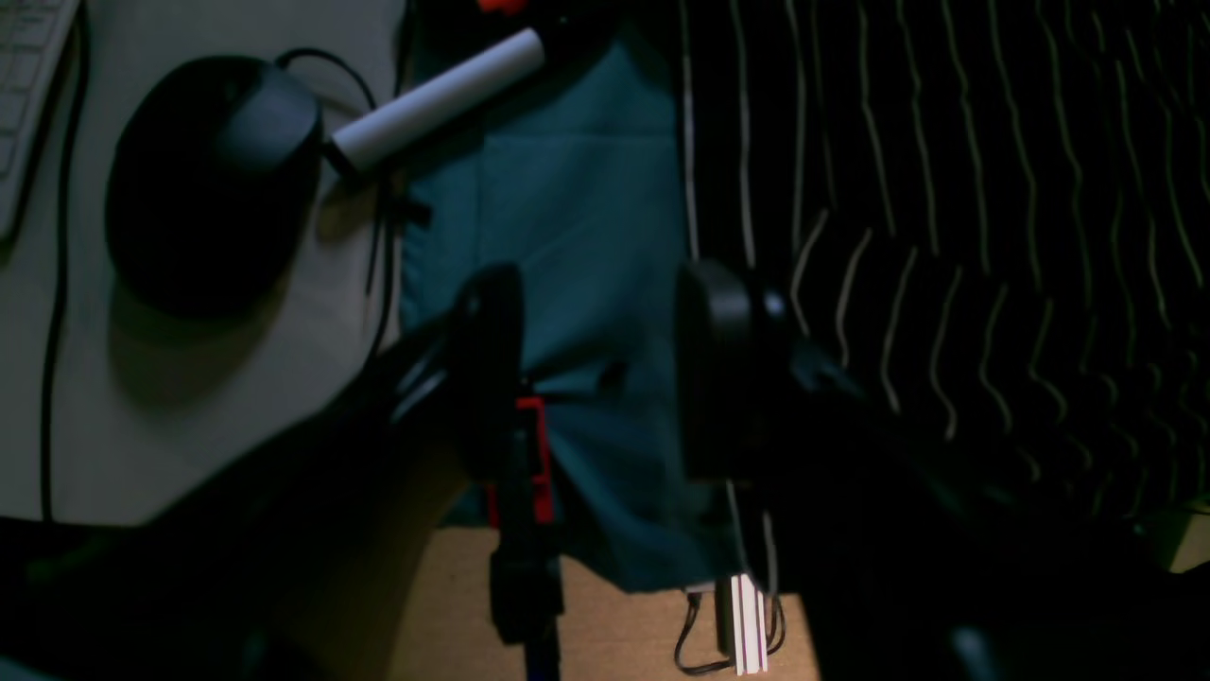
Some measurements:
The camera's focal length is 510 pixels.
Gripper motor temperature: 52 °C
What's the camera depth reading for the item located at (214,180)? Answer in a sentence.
Along the camera's viewing axis, the item located at (214,180) is 199 millimetres out.
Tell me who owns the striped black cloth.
Can't tell from the photo.
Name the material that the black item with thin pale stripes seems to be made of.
Fabric
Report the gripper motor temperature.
52 °C
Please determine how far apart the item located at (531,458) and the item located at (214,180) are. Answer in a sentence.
The 3D distance between the item located at (531,458) and the item located at (214,180) comes to 167 millimetres.
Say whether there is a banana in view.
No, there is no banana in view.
